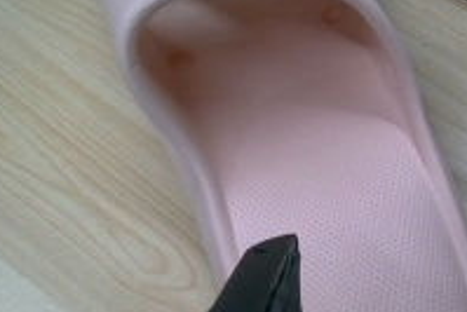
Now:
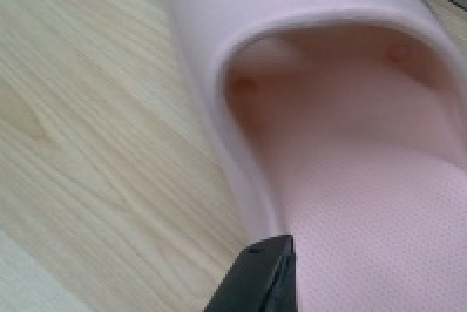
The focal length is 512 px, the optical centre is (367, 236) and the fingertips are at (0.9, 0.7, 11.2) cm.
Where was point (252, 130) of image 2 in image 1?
[185, 101]
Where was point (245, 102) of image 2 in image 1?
[180, 74]
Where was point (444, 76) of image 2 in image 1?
[369, 32]
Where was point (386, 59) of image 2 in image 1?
[321, 22]
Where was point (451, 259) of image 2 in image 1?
[389, 215]
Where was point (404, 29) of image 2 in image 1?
out of view
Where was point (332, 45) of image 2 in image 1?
[264, 10]
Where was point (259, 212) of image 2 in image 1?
[193, 182]
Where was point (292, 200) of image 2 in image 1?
[227, 168]
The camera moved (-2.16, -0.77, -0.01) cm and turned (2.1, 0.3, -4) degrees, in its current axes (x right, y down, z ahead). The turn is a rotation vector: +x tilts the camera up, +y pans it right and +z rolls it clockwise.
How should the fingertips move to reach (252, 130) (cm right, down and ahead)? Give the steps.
In image 1: (185, 101)
Lens distortion: small
Corrected for the turn = (185, 101) rotated by (-2.1, -0.3, 4) degrees = (193, 108)
Parallax in x = 193 - 252 = -59 px
Pixels from centre = 193 - 367 = -174 px
Depth = (focal length · move right - pixels from centre · move ahead) / parallax = (512 · (-2.16) - (-174) · (-0.01)) / (-59) = (-1105.92 - 1.74) / (-59) = -1107.66 / (-59) = 18.8 cm
Right of the camera = (x - centre x) · depth / focal length = (252 - 367) · 18.8 / 512 = -4.2 cm
Down from the camera = (y - centre y) · depth / focal length = (130 - 236) · 18.8 / 512 = -3.9 cm
From the fingertips = (right, down, depth) - fingertips = (-4.2, -3.9, 18.8) - (0.9, 0.7, 11.2) = (-5.1, -4.6, 7.6) cm
Is that point where the fingertips would close? no
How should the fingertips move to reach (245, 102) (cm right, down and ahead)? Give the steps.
In image 1: (180, 74)
Lens distortion: small
Corrected for the turn = (180, 74) rotated by (-2.1, -0.3, 4) degrees = (190, 82)
Parallax in x = 190 - 245 = -55 px
Pixels from centre = 190 - 367 = -177 px
Depth = (focal length · move right - pixels from centre · move ahead) / parallax = (512 · (-2.16) - (-177) · (-0.01)) / (-55) = (-1105.92 - 1.77) / (-55) = -1107.69 / (-55) = 20.1 cm
Right of the camera = (x - centre x) · depth / focal length = (245 - 367) · 20.1 / 512 = -4.8 cm
Down from the camera = (y - centre y) · depth / focal length = (102 - 236) · 20.1 / 512 = -5.3 cm
From the fingertips = (right, down, depth) - fingertips = (-4.8, -5.3, 20.1) - (0.9, 0.7, 11.2) = (-5.7, -6.0, 8.9) cm
Is that point where the fingertips would close? no
